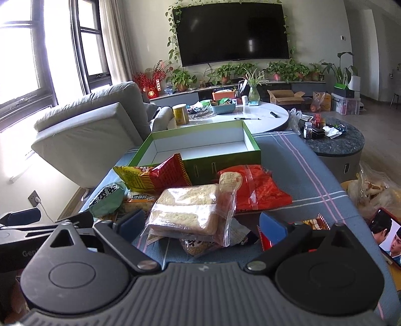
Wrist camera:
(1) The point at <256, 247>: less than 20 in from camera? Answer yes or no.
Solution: Yes
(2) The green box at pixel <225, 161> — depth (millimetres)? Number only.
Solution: 351
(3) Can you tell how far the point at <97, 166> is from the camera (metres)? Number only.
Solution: 0.79
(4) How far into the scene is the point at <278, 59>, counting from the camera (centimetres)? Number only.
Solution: 227
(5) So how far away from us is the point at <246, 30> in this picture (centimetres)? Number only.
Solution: 204
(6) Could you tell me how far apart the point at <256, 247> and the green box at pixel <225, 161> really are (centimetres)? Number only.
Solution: 17
